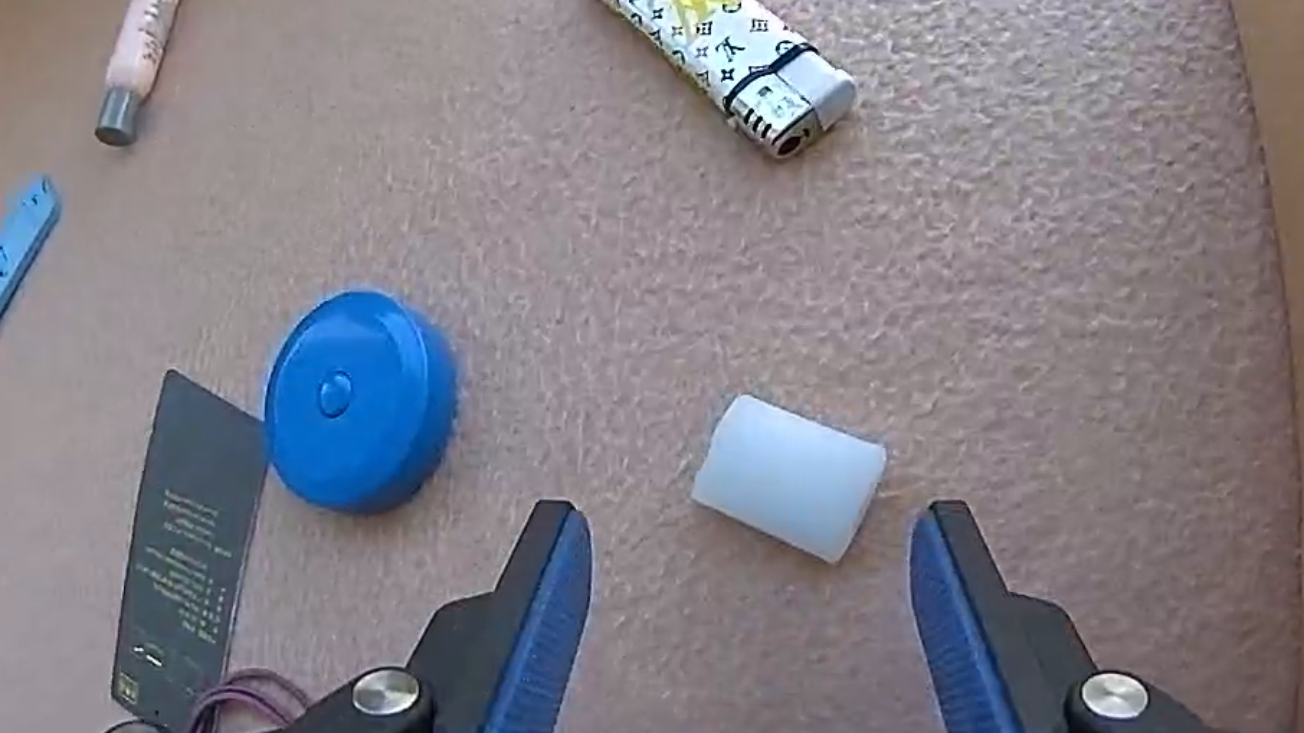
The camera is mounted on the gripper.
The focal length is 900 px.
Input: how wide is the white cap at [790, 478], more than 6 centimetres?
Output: No
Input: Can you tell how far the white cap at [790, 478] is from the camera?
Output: Around 0.155 metres.
